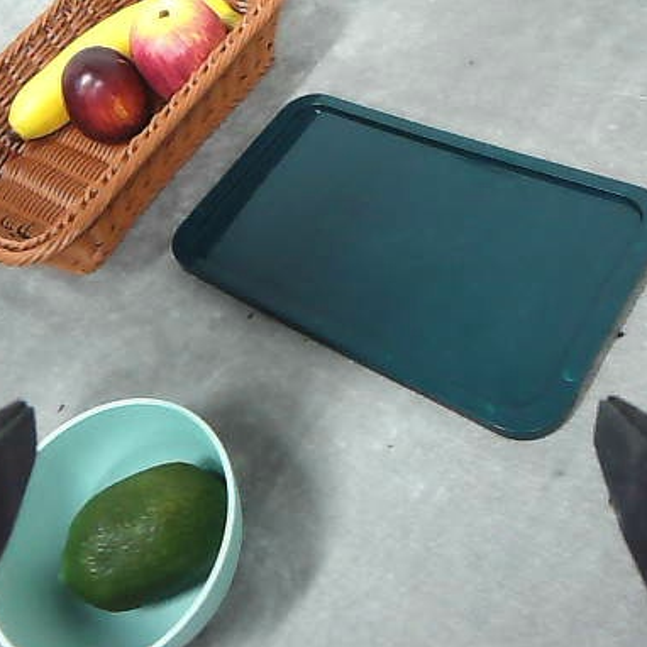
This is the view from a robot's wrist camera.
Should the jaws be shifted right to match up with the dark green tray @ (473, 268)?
Yes
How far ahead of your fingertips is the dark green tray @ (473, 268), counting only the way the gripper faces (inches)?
~11.3 inches
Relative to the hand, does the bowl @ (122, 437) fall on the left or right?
Left
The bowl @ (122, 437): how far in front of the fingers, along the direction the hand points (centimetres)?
~21.3 centimetres
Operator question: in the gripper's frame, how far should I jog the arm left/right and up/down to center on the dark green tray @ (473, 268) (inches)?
3.5 inches right; 3.8 inches down
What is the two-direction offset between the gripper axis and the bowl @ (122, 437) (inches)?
3.8 inches left; 6.1 inches down
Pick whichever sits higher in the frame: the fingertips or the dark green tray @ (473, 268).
The dark green tray @ (473, 268)
